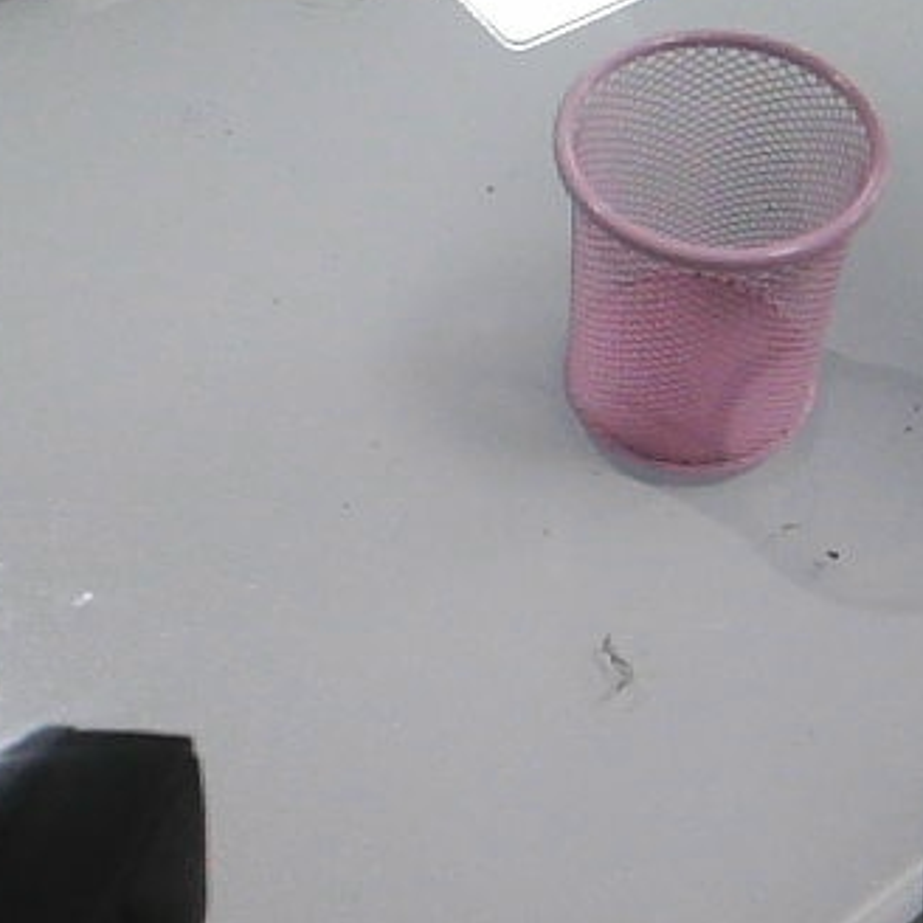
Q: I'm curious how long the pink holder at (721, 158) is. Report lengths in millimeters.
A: 128 millimeters
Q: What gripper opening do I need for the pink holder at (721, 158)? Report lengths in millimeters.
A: 74 millimeters
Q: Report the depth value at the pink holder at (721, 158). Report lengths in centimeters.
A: 41.0 centimeters
